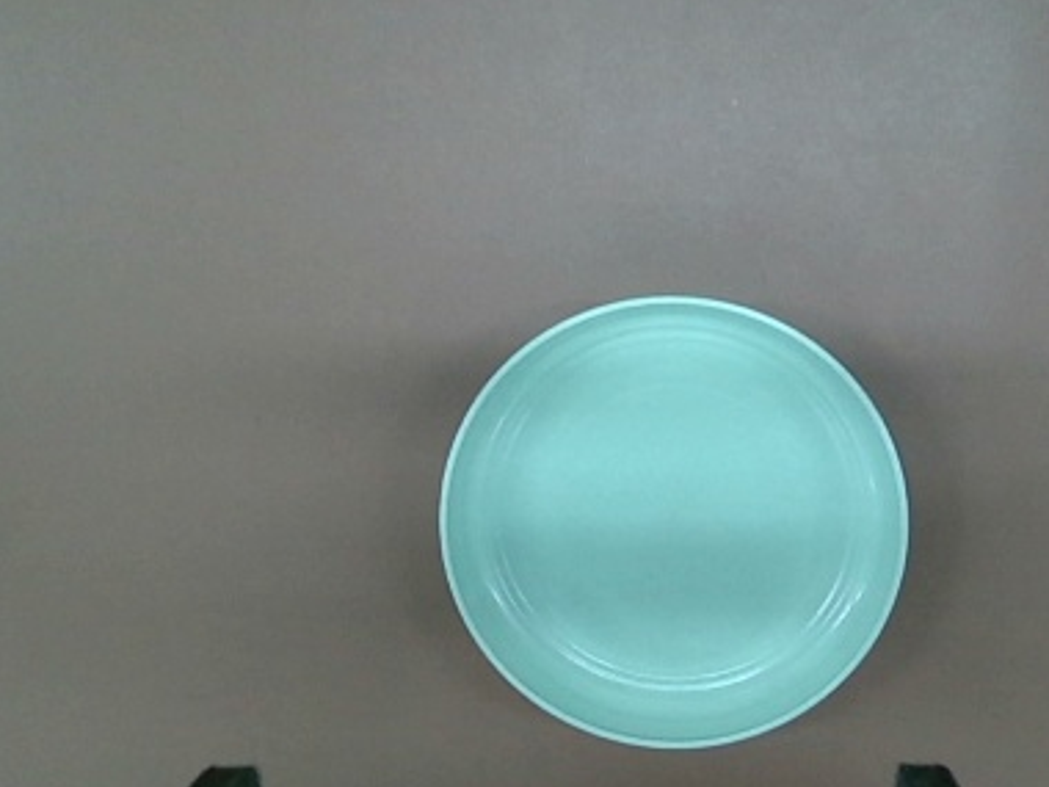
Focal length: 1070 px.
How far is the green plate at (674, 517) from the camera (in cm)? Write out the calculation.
Physical span: about 19.9 cm
Opposite edges: (512, 359), (836, 683)
Span in the image = sqrt((836 - 512)^2 + (683 - 359)^2) = 458 px
Depth = focal length * physical span / span in the image = 1070 * 19.9 / 458 = 46.5 cm
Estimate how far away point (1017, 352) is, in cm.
46.3
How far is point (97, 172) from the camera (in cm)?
47.2
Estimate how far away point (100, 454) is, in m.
0.491
